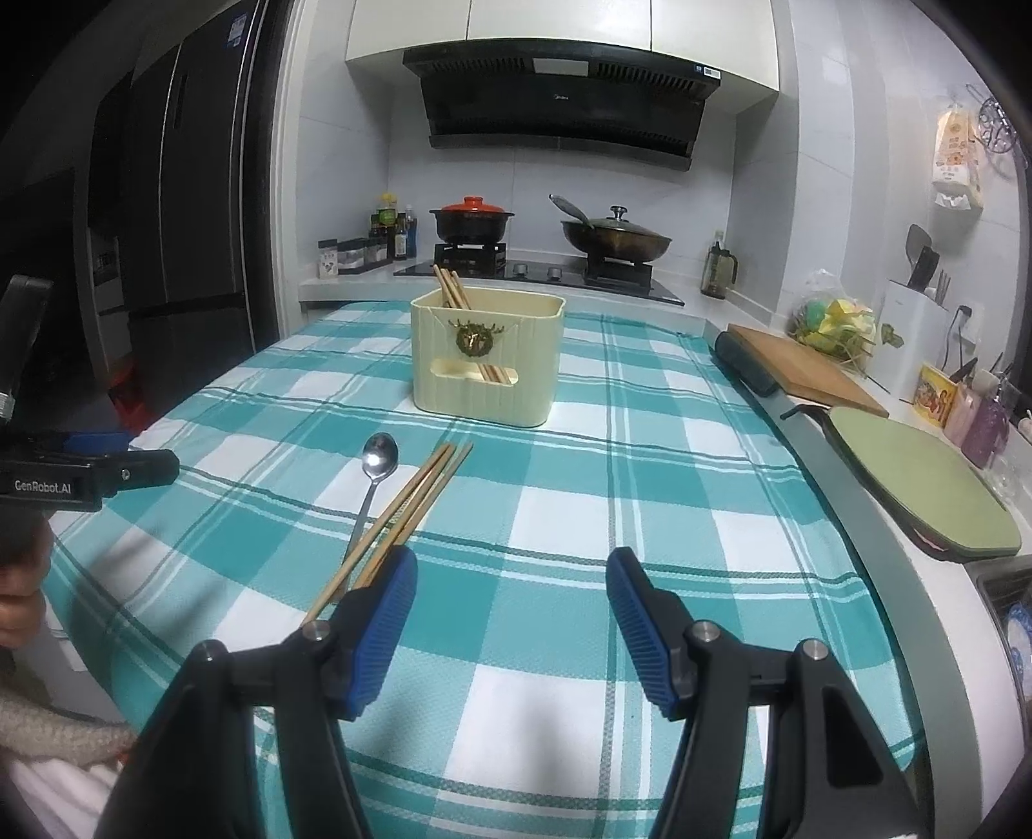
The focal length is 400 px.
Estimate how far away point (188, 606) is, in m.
0.195
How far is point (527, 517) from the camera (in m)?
0.315
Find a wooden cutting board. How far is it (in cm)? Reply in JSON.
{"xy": [807, 368], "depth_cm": 49.6}
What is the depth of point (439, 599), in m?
0.242
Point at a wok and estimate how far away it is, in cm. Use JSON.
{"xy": [616, 239], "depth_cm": 89.6}
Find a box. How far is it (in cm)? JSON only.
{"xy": [487, 355], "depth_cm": 39.8}
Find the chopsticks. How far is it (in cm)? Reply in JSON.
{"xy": [406, 524], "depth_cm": 29.6}
